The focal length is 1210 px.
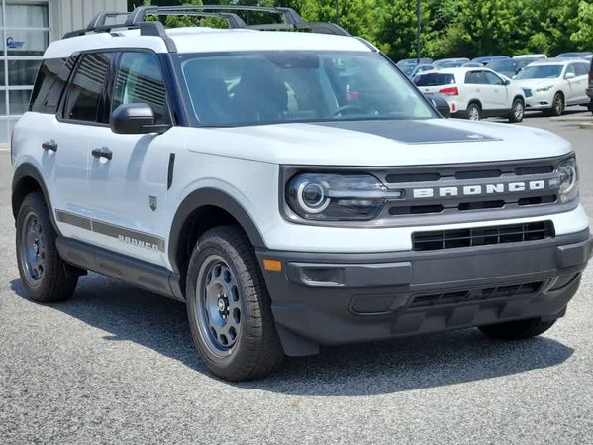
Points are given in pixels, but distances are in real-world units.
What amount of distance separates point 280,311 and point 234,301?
41 cm

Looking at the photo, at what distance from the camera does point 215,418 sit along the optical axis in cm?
535

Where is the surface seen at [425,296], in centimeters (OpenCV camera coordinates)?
(60, 34, 561)

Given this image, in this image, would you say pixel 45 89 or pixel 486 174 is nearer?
pixel 486 174

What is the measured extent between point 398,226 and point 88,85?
10.1ft

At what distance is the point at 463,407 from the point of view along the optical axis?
17.9 ft

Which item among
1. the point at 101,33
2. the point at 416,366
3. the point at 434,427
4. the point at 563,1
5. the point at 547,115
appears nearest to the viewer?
the point at 434,427

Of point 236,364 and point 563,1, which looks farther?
point 563,1

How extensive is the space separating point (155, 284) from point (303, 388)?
124 centimetres

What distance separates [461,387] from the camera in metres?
5.85

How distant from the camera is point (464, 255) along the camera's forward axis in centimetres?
561

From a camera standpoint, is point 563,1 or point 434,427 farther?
point 563,1

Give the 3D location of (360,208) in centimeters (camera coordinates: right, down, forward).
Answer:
(29, -6, 554)

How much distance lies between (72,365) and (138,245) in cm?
83

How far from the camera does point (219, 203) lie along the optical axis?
19.6 feet

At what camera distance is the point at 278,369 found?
611 centimetres

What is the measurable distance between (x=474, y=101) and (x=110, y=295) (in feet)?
81.5

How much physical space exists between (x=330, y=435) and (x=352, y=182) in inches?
46.3

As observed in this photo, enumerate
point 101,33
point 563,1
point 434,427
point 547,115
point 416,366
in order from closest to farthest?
point 434,427
point 416,366
point 101,33
point 547,115
point 563,1

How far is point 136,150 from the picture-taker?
6844 mm

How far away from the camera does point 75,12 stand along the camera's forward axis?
25908mm

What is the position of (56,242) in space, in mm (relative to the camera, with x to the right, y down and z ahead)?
(-1575, 130, 7939)

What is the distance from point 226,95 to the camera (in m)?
6.73
